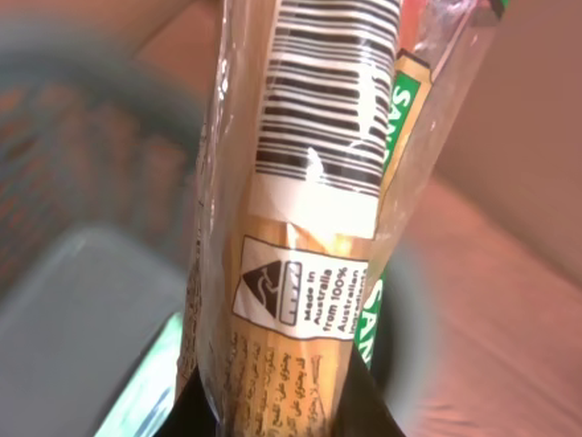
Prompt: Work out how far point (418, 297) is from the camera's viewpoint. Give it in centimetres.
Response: approx. 54.9 centimetres

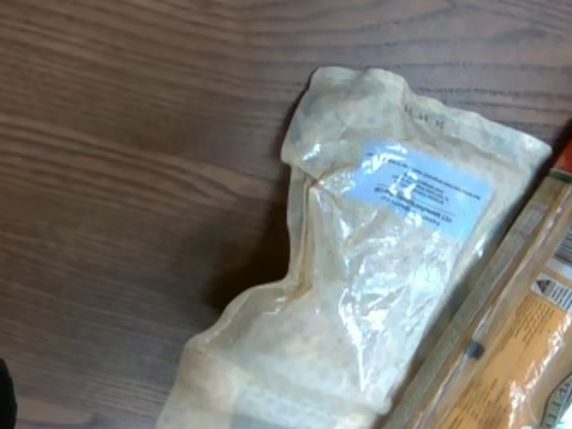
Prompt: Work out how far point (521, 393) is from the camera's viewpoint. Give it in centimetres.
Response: approx. 27.4 centimetres

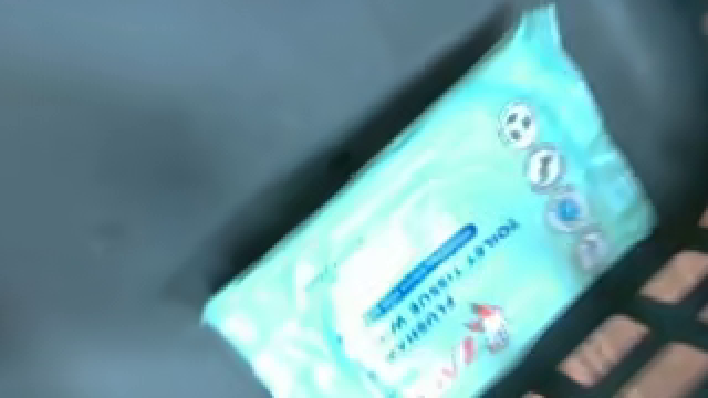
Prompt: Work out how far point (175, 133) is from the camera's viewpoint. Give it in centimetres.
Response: approx. 19.8 centimetres

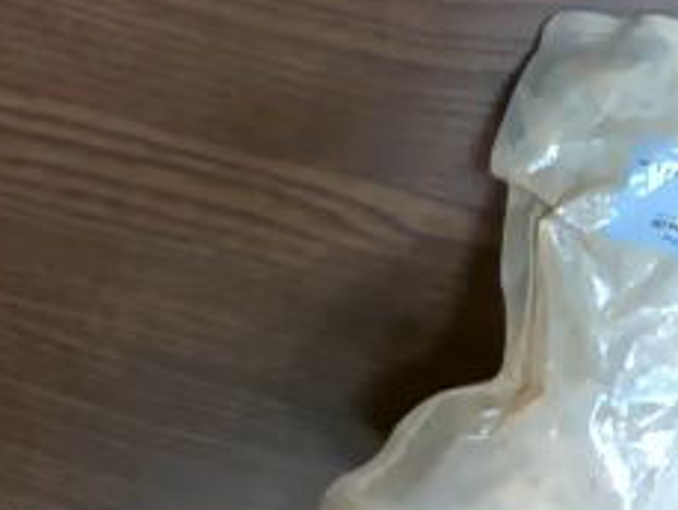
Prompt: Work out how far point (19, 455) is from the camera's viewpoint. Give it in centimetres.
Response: approx. 35.2 centimetres

